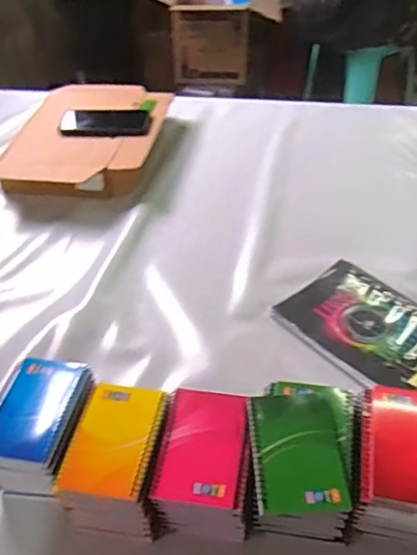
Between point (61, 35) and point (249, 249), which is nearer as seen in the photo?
point (249, 249)

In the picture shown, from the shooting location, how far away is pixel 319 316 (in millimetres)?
788

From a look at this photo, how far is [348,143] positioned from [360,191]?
0.483 ft

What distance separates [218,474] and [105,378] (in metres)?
0.249

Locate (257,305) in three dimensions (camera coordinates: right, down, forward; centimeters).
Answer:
(6.9, 4.2, 80.8)

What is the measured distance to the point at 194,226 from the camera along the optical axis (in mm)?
941

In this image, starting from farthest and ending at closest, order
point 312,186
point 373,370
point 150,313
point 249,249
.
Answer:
point 312,186 > point 249,249 > point 150,313 > point 373,370

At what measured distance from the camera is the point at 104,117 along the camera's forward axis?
1.107 m

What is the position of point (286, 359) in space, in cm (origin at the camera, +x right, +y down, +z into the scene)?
(10.2, 11.0, 74.6)

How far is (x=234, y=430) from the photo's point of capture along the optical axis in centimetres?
57.4

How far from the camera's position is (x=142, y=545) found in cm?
56.4

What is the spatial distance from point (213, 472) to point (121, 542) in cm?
12.8

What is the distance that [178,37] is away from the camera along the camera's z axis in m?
2.090

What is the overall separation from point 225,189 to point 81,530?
2.090 ft

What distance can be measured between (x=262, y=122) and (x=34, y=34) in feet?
4.946

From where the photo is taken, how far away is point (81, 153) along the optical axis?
1.047 metres

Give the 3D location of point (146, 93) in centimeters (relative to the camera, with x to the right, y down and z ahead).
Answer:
(-12.7, -37.0, 116.9)

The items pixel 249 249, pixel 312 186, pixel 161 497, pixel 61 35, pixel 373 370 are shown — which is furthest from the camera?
pixel 61 35

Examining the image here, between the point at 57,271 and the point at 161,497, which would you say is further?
the point at 57,271

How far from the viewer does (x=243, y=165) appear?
1.074 meters

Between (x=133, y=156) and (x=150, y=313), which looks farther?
(x=133, y=156)

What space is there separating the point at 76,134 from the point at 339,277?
0.575 metres

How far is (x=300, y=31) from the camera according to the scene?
7.162 ft
